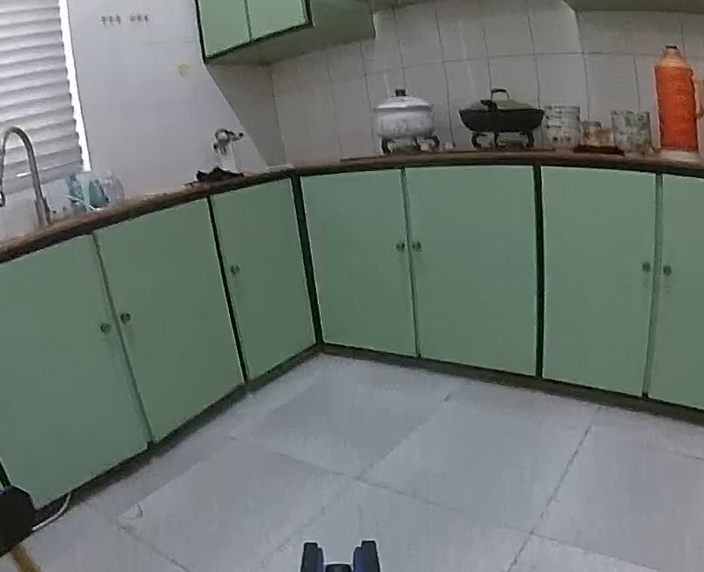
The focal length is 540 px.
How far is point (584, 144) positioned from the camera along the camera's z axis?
60.79 inches

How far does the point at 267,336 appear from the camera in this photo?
2.011 meters

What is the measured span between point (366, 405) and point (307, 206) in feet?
2.661

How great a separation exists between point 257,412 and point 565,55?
5.827 feet

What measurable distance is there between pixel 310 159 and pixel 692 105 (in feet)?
6.037

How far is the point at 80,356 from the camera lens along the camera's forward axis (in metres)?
1.376

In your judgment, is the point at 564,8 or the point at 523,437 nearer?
the point at 523,437

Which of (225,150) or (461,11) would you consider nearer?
(461,11)

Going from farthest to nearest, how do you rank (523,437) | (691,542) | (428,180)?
1. (428,180)
2. (523,437)
3. (691,542)

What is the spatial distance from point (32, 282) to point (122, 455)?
0.599 meters

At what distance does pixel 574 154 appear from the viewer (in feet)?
4.804

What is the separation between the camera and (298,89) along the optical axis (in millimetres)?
2631

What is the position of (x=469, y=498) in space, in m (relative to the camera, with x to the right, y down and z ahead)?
(0.292, 0.509, 1.230)

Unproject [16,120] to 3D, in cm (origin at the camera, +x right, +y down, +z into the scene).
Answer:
(-119.3, -68.6, 165.7)

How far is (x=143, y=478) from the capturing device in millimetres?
1477

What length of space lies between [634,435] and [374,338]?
1041 millimetres

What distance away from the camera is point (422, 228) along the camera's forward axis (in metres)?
1.836

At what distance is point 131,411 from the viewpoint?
1513mm

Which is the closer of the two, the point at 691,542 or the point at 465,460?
the point at 691,542

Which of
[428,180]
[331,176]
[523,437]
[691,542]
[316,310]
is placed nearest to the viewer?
[691,542]

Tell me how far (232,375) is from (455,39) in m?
1.627

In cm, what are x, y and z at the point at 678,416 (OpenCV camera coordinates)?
(102.8, 34.8, 144.0)

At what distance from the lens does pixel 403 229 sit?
1880 mm
